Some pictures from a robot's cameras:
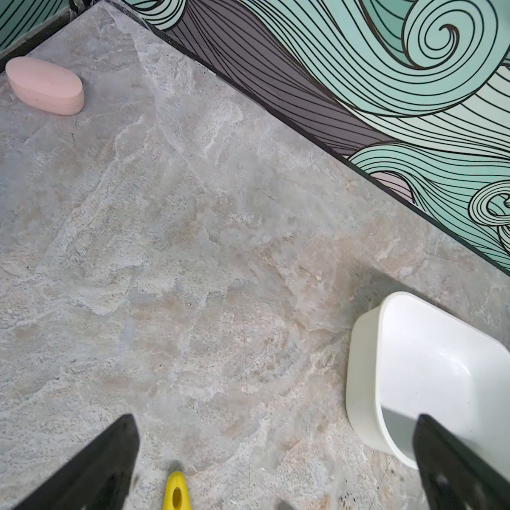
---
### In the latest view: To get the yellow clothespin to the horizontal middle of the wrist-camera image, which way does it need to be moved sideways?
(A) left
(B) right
(B)

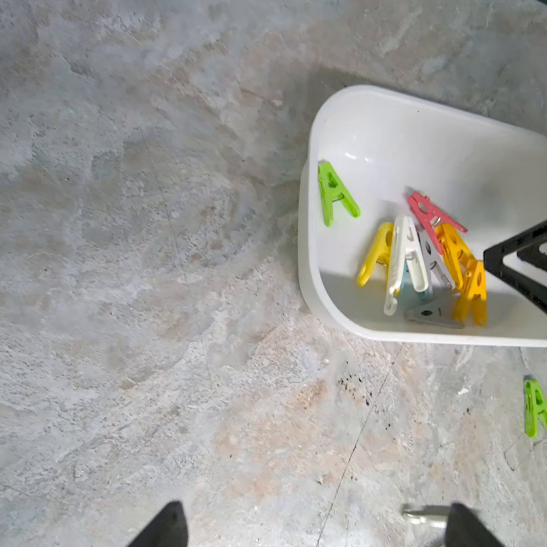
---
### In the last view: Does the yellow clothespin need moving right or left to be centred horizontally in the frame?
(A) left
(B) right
(A)

